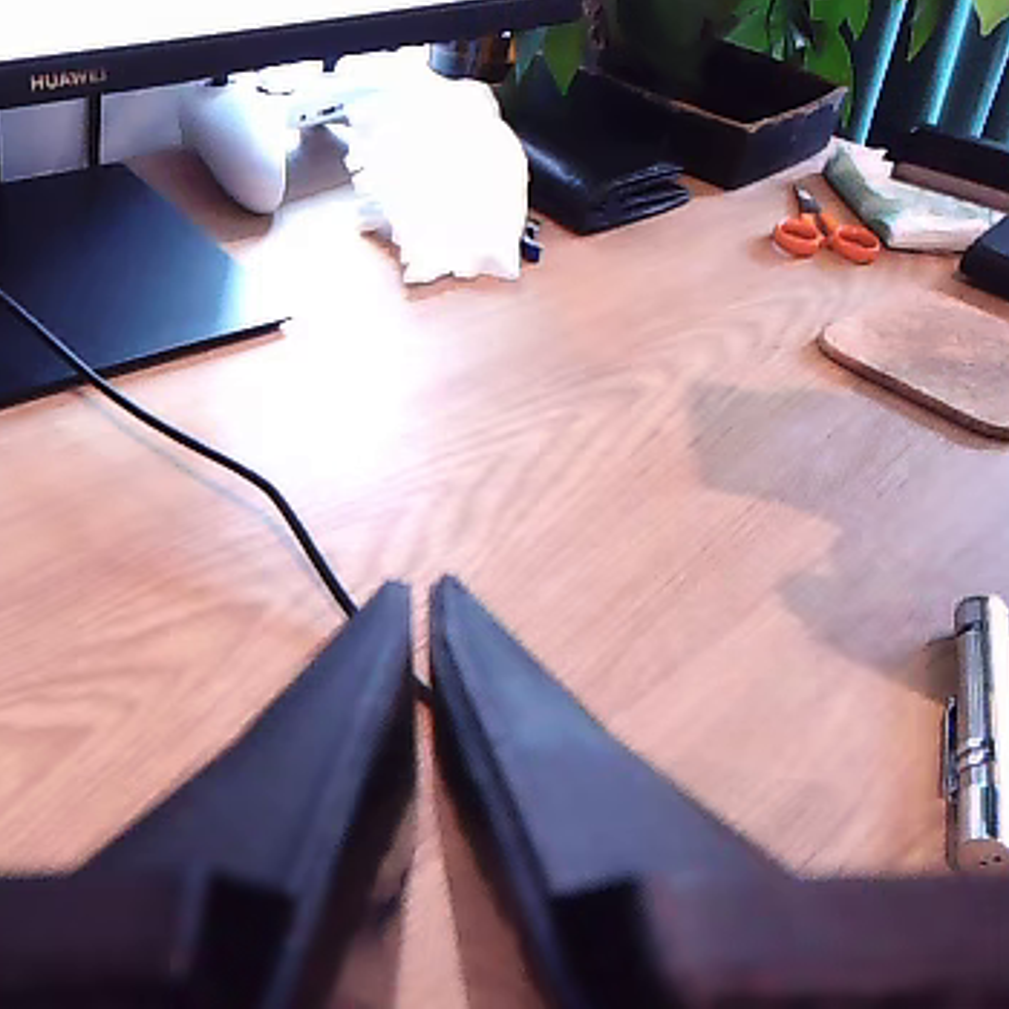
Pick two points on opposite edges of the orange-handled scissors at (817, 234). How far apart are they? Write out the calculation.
True span ≈ 4.7 cm
Edges: (791, 217), (863, 264)
Apparent span = √((863 − 791)² + (264 − 217)²) = 86 px
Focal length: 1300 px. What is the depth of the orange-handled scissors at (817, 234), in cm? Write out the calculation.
Distance = focal length × true span ÷ apparent span = 1300 × 4.7 ÷ 86 = 71.0 cm
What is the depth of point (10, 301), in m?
0.562
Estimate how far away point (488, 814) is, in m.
0.093
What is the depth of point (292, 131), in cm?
69.5
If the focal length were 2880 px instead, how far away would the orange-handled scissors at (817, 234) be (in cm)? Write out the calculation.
Distance = focal length × true span ÷ apparent span = 2880 × 4.7 ÷ 86 = 157.4 cm
